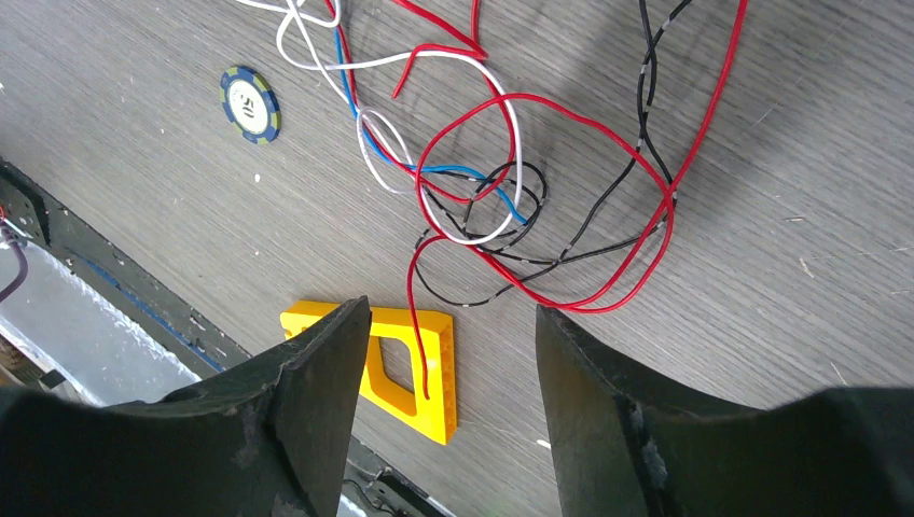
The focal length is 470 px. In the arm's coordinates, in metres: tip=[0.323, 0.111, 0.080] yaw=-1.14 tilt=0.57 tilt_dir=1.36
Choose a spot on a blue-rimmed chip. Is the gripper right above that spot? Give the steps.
Blue-rimmed chip: pixel (249, 97)
Going straight down, the gripper lands at: (523, 228)
Offset right in the image ≈ -0.153 m
Offset up in the image ≈ 0.039 m
Image right, in the arm's axes = (cos(yaw), sin(yaw)) = (cos(-1.14), sin(-1.14)) = (0.418, -0.909)
Image up, in the arm's axes = (-sin(yaw), cos(yaw)) = (0.909, 0.418)
Move = offset right * image right + offset up * image up = -0.153 * (0.418, -0.909) + 0.039 * (0.909, 0.418) = (-0.029, 0.155) m
Target = tip + move = (0.323, 0.111) + (-0.029, 0.155) = (0.294, 0.266) m
Distance to move = sqrt((-0.029)^2 + 0.155^2) = 0.158 m
Lined up (within 0.02 m)? 0.158 >= 0.02, so no
